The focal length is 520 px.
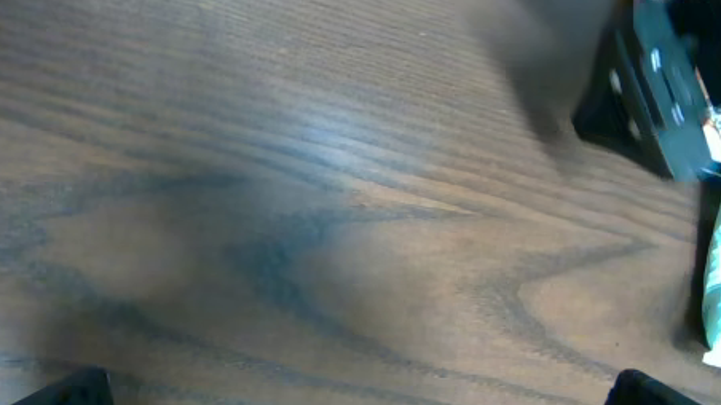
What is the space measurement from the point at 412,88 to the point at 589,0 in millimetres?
160

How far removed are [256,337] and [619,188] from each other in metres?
0.214

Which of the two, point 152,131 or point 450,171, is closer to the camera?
point 152,131

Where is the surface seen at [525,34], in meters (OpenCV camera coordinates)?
(0.096, -0.098, 0.303)

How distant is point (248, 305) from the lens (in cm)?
19.7

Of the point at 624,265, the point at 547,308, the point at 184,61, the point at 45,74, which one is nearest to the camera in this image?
the point at 45,74

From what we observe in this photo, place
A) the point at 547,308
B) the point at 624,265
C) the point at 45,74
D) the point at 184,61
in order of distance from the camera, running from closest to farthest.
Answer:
the point at 45,74 → the point at 184,61 → the point at 547,308 → the point at 624,265

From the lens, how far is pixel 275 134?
22.5cm

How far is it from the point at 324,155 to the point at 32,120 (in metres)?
0.114

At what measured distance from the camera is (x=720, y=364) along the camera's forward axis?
0.257 metres

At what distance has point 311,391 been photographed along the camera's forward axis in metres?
0.194

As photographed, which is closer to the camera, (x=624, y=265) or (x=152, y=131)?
(x=152, y=131)

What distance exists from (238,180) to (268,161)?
1.6cm

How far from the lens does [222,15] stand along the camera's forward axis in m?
0.236

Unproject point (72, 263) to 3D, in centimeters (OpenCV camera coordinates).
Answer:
(-10.2, 2.2, 18.1)

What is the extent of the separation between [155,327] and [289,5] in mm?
160

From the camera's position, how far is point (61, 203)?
186mm

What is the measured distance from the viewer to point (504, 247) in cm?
24.7

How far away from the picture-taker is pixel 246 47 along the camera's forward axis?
0.235 metres

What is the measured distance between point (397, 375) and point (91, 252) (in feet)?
0.412

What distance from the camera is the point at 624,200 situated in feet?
0.938

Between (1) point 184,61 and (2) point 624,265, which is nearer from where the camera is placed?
(1) point 184,61

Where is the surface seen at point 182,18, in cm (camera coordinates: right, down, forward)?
(-7.8, -8.1, 22.8)
